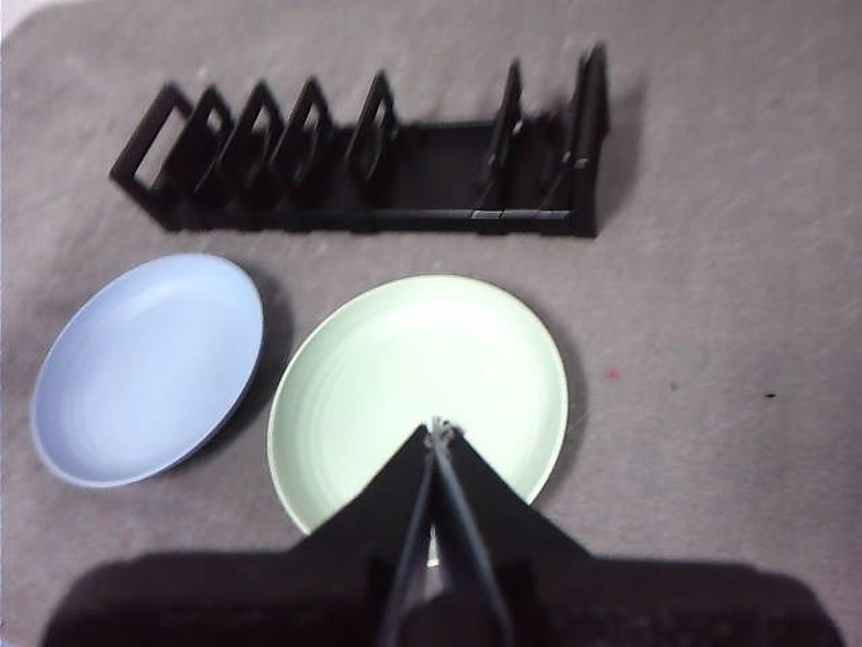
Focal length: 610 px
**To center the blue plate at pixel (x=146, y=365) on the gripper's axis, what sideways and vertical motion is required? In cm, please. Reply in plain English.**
In the gripper frame, pointing the fingers straight at the blue plate at pixel (x=146, y=365) calls for a shift of 24.2 cm to the left and 14.3 cm down.

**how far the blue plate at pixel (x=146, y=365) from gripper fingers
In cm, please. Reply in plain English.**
approx 44.0 cm

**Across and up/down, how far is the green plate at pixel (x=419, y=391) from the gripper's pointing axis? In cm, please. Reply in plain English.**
You'd move 1.5 cm to the left and 12.8 cm down.

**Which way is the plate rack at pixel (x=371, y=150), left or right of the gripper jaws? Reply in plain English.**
My answer: left.

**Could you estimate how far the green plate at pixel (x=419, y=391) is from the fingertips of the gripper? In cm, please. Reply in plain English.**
Roughly 29.4 cm.

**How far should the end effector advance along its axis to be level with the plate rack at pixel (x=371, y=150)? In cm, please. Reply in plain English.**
Roughly 43.8 cm ahead of the tips.

